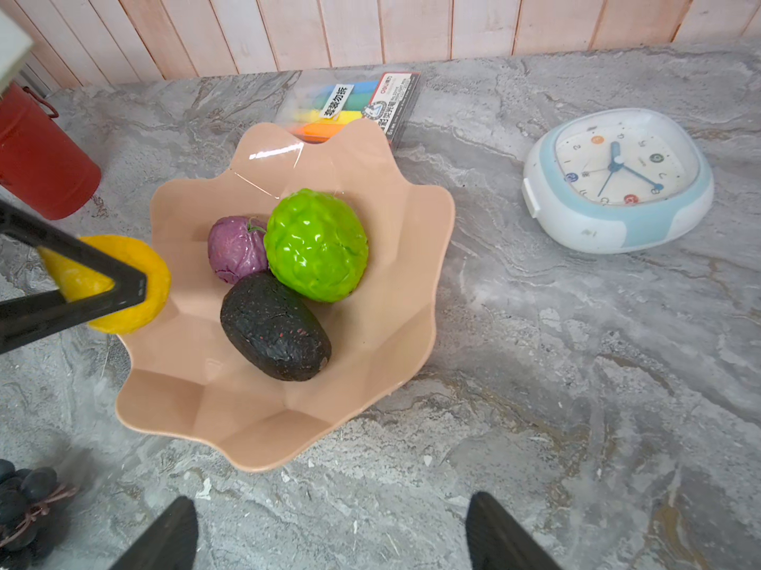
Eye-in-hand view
On a mirror-reversed display of this view, which side of the dark bumpy avocado would the yellow lemon-like fruit located at <81, 283> show up on, left or right? -> right
Which word wrongly describes where the dark bumpy avocado is relative to the yellow lemon-like fruit located at <81, 283>, left or right? -> left
Is the gripper's horizontal pixel coordinate smaller or larger than the purple fruit located at <237, 255>'s, when x is measured from the left edge of the camera image? -> larger
If the gripper moved left, as seen from its wrist camera, would that carry it toward the purple fruit located at <237, 255>? -> yes
Suppose you tipped the photo onto its side so its top edge faced right. Which of the dark bumpy avocado or the bright green bumpy fruit located at <315, 239> would sit nearer the left edge? -> the dark bumpy avocado
